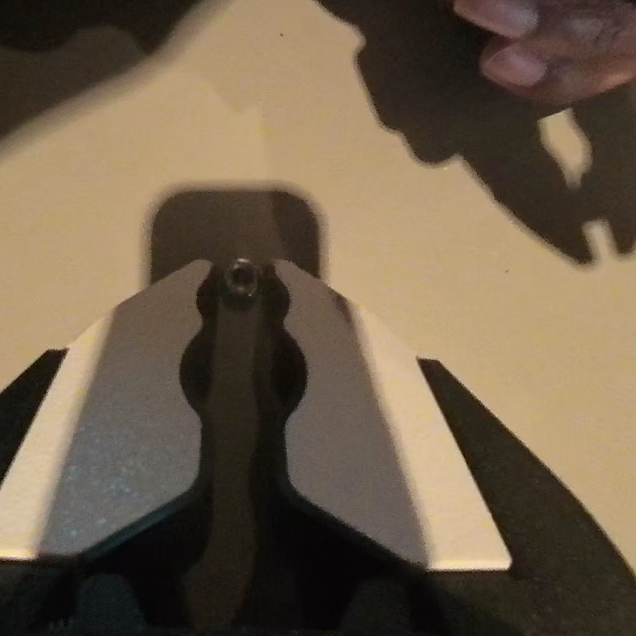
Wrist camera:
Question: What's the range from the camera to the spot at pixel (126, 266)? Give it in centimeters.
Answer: 14

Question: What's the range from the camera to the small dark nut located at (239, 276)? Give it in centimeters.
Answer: 14

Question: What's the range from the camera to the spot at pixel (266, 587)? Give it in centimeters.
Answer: 13

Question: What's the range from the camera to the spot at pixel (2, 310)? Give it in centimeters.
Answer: 14

